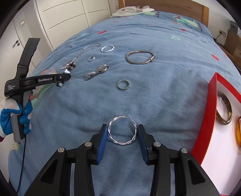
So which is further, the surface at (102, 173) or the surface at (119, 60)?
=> Probably the surface at (119, 60).
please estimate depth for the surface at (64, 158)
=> 53 mm from the camera.
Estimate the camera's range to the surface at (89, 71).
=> About 203 mm from the camera.
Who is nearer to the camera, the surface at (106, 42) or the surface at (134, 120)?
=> It looks like the surface at (134, 120) is nearer.
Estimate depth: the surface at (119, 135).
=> Approximately 117 mm.
